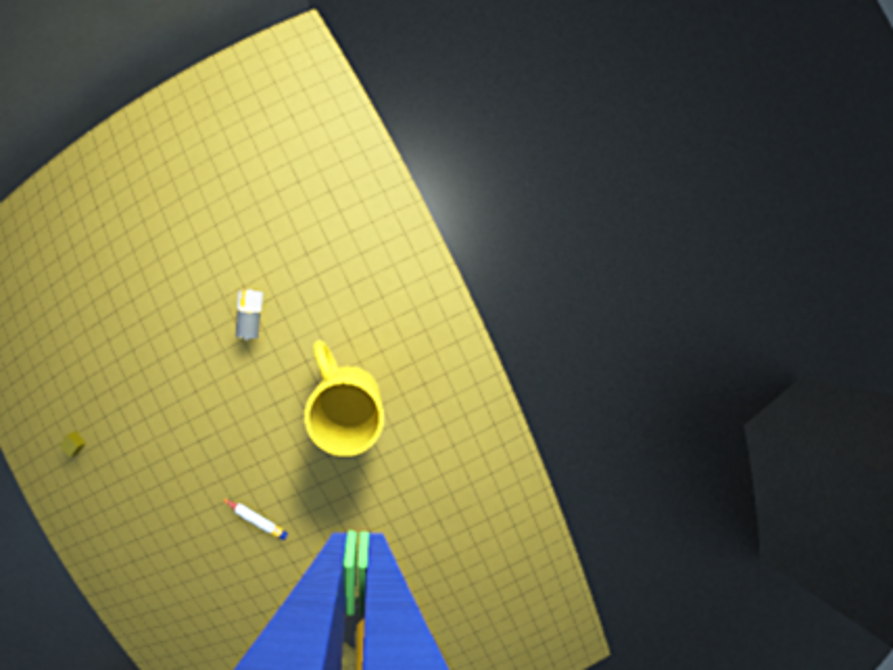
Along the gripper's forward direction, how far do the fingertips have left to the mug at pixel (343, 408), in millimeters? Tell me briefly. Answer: Looks like 394 mm.
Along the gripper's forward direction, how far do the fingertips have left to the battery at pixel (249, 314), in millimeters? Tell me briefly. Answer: Looks like 370 mm.
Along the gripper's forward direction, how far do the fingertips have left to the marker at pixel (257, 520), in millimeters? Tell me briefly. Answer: Looks like 386 mm.
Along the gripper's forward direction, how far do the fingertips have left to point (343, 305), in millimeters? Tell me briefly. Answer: Looks like 397 mm.
